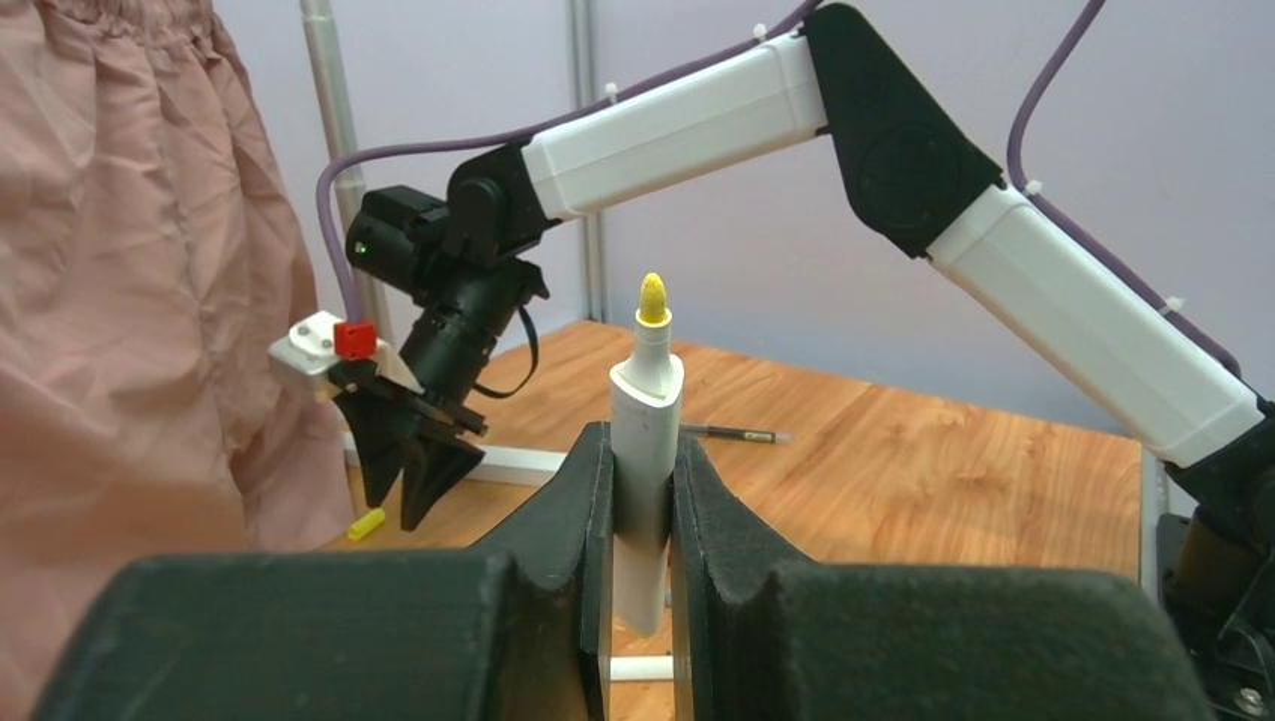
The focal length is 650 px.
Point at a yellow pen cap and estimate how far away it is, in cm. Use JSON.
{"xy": [367, 523], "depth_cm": 51.4}
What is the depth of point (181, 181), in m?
0.392
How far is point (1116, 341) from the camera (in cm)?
34.4
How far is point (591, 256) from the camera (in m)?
1.009
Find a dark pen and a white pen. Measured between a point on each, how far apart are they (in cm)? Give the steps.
Dark pen: at (737, 433), depth ≈ 64.0 cm
White pen: at (647, 427), depth ≈ 10.8 cm
Difference across the image ≈ 10.3 cm
Depth difference = 64.0 − 10.8 = 53.2 cm
Total distance = √(difference across the image² + depth difference²) = √(10.3² + 53.2²) = 54.2 cm
